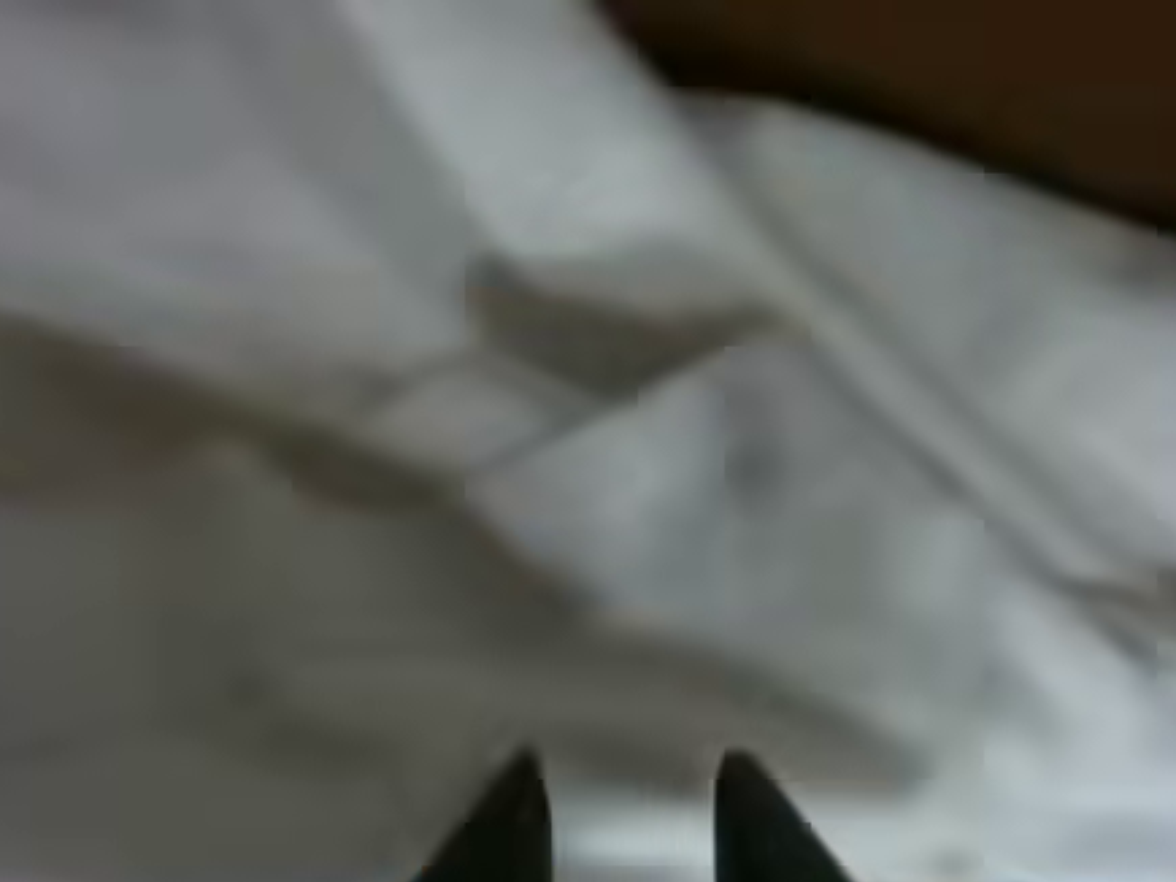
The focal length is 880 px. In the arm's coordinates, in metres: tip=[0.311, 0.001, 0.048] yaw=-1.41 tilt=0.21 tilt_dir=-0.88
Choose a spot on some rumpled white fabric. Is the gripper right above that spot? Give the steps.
Rumpled white fabric: pixel (855, 488)
Going straight down, the gripper lands at: (573, 567)
Gap right in the picture ≈ 0.050 m
Gap up in the picture ≈ 0.012 m
Picture right, in the arm's axes = (cos(yaw), sin(yaw)) = (cos(-1.41), sin(-1.41)) = (0.160, -0.987)
Picture up, in the arm's axes = (-sin(yaw), cos(yaw)) = (0.987, 0.160)
Move = gap right · picture right + gap up · picture up = 0.050 · (0.160, -0.987) + 0.012 · (0.987, 0.160) = (0.020, -0.047) m
Target = tip + move = (0.311, 0.001) + (0.020, -0.047) = (0.331, -0.046) m
Distance to move = √(0.020² + (-0.047)²) = 0.051 m
Lined up (within 0.02 m)? 0.051 ≥ 0.02, so no
